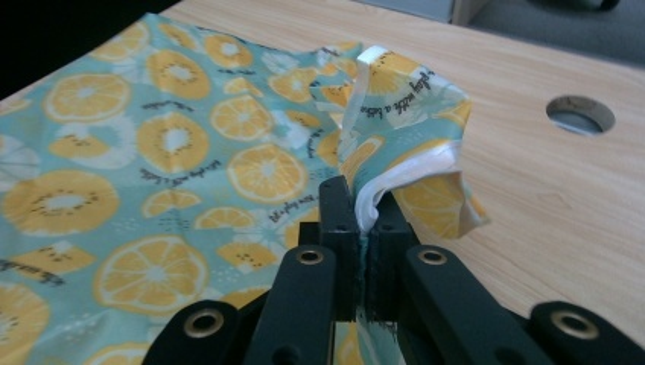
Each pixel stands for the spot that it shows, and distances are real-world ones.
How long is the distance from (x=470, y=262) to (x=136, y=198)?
240mm

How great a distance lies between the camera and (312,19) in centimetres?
43.1

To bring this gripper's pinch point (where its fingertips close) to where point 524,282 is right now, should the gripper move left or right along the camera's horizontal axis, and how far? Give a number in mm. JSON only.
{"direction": "right", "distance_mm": 115}

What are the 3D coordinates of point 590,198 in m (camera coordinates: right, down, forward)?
(0.189, 0.011, 0.231)

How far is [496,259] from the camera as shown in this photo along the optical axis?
21.2cm

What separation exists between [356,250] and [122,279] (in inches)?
7.64

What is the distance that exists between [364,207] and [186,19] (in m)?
0.50

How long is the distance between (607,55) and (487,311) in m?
1.56

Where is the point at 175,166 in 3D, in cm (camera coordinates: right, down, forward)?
(-11.5, -1.2, 26.0)

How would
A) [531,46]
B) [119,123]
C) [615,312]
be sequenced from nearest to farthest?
[615,312] < [119,123] < [531,46]

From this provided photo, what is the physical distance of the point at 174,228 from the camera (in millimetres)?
231

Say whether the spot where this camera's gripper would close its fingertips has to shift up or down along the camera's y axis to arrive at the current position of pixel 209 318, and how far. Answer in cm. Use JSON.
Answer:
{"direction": "down", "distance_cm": 1.7}

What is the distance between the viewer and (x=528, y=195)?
0.780 ft

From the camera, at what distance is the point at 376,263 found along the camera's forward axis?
0.264 ft

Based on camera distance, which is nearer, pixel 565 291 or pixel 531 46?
pixel 565 291

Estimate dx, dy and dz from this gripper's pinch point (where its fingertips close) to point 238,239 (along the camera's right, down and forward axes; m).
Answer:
(-0.066, 0.033, 0.113)

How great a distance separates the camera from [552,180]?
0.24 m

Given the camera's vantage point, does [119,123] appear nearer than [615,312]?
No

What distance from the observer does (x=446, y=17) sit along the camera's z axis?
4.248 ft

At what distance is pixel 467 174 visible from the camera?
0.837 feet

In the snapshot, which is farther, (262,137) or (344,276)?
(262,137)

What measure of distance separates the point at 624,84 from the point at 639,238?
0.16 meters

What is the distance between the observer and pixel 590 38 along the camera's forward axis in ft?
4.04

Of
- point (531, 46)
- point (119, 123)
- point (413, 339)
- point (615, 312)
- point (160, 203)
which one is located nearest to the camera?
point (413, 339)

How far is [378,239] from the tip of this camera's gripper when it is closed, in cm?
3.4

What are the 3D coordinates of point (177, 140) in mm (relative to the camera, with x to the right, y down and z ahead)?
(-119, -34, 271)

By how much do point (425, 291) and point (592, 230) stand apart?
22.4cm
